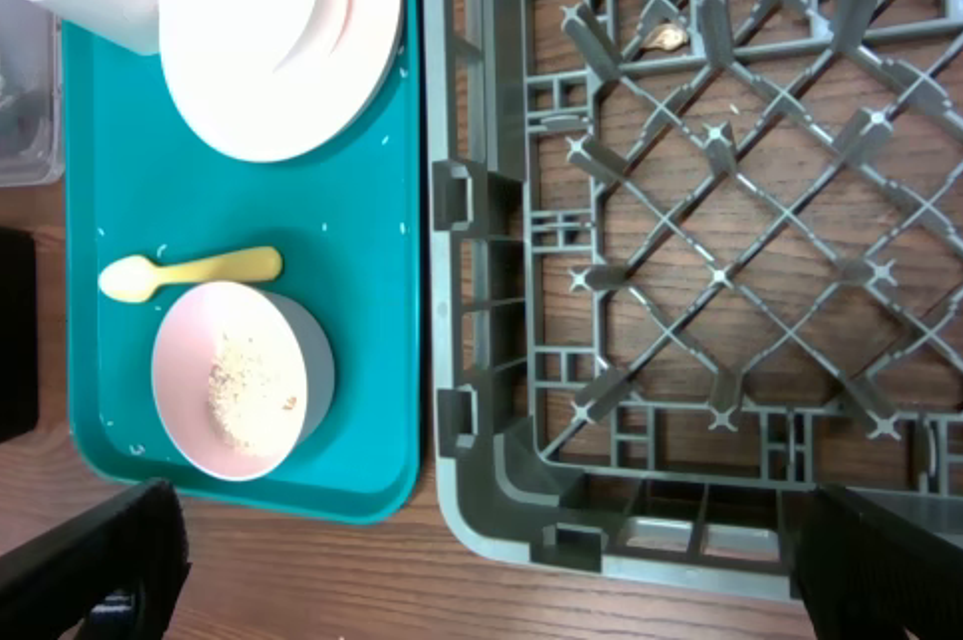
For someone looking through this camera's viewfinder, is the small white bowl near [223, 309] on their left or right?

Left.

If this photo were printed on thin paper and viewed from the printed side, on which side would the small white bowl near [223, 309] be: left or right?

Left.

